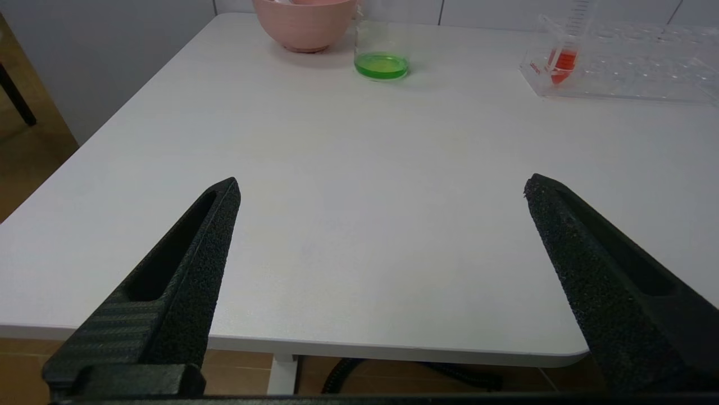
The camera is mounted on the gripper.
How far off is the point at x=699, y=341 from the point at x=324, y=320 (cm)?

19.3 centimeters

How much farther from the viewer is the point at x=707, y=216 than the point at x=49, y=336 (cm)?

8.9 centimeters

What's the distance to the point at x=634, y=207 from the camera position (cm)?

31.8 centimeters

